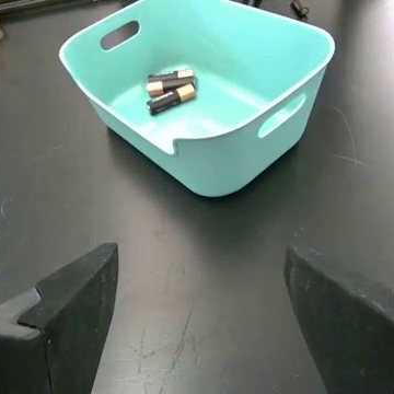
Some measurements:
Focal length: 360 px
In the tool frame, the up-or-down offset from the tool line to the teal bin at (200, 92) is 34 millimeters up.
